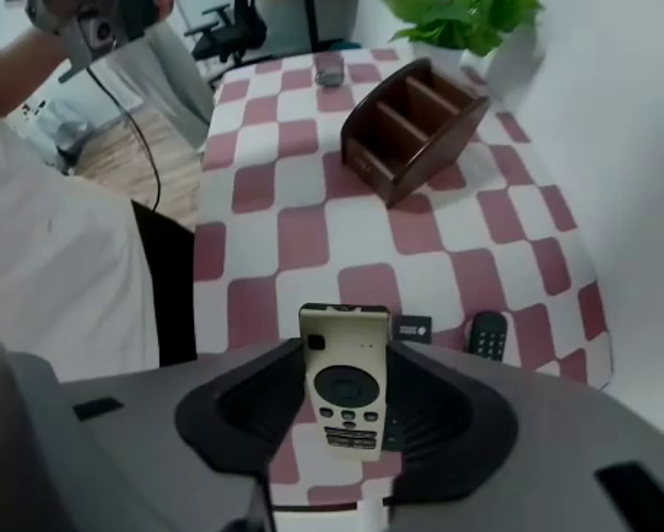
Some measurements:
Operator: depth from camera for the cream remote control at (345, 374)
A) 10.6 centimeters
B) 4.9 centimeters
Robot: A
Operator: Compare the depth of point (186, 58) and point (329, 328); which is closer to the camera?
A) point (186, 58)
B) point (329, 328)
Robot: B
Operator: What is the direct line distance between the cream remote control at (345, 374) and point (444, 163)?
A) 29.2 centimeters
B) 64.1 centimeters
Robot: A
